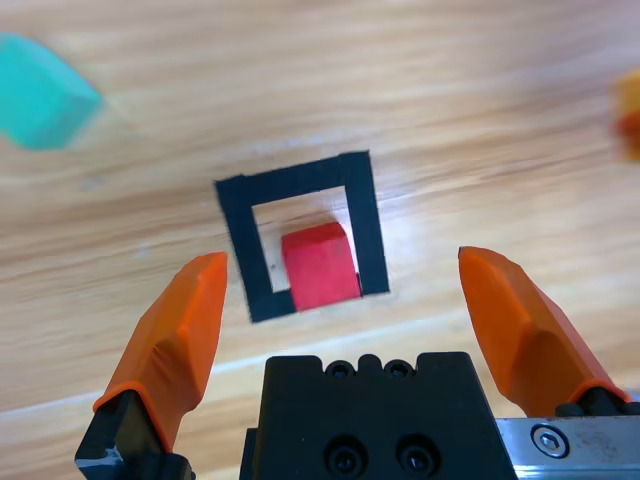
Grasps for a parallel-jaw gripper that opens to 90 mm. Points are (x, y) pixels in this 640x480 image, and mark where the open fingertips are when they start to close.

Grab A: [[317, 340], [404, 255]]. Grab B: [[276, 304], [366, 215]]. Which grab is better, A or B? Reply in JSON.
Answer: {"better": "B", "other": "slips"}

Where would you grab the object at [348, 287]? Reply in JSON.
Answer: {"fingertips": [[271, 270], [363, 249]]}

